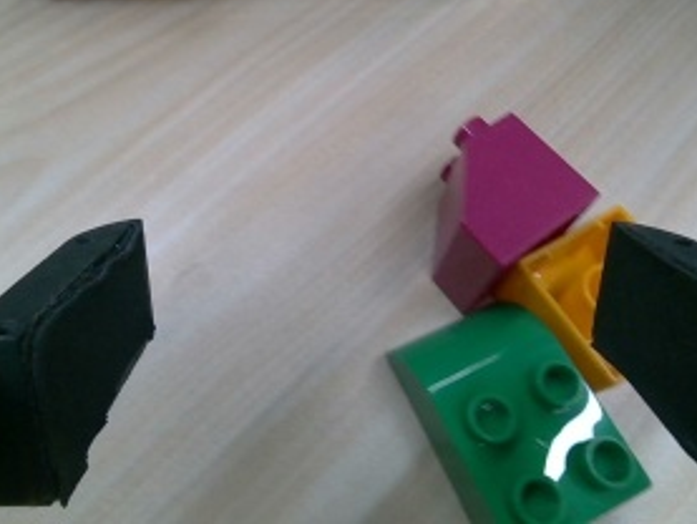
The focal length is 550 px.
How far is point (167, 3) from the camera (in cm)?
19.6
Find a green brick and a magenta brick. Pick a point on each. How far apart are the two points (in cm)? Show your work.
Green brick: at (542, 467), depth ≈ 10.4 cm
Magenta brick: at (519, 195), depth ≈ 12.4 cm
Difference across the image ≈ 5.3 cm
Depth difference = 12.4 − 10.4 = 2.0 cm
Straight-line distance = √(difference across the image² + depth difference²) = √(5.3² + 2.0²) = 5.7 cm
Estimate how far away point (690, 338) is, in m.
0.073
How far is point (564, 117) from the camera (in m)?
0.175
